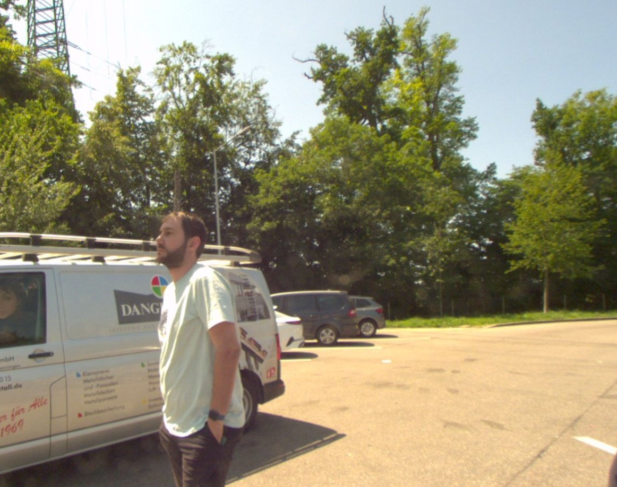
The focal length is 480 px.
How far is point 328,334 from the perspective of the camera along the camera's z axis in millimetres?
14683

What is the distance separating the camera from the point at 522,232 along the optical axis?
3005 cm

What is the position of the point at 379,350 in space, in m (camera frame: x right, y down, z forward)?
(1.98, 3.21, 14.78)

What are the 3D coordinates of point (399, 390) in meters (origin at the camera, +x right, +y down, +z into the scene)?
(1.50, 2.57, 8.58)

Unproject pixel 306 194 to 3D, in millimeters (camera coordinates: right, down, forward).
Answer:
(-446, -2978, 31678)

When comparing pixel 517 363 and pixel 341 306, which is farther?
pixel 341 306

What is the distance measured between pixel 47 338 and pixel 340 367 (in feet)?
27.3

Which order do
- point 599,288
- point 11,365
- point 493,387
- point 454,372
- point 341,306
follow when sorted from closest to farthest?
1. point 11,365
2. point 493,387
3. point 454,372
4. point 341,306
5. point 599,288

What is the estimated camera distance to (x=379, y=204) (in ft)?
95.8

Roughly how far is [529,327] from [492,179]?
22750 mm

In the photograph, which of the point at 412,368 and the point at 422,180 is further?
the point at 422,180

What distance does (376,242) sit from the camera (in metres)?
29.7

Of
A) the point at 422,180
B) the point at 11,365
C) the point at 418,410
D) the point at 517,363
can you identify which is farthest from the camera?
the point at 422,180

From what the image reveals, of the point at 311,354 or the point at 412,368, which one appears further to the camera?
the point at 311,354

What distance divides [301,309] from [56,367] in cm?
1149

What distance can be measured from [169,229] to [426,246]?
54.0ft

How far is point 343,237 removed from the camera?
31.6 m

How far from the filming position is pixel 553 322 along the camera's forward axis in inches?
967

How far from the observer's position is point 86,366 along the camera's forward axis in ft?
11.8

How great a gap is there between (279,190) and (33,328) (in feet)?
80.3

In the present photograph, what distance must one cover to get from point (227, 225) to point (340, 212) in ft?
21.3

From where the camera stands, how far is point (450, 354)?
1355 cm

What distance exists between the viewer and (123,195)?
25.3 m
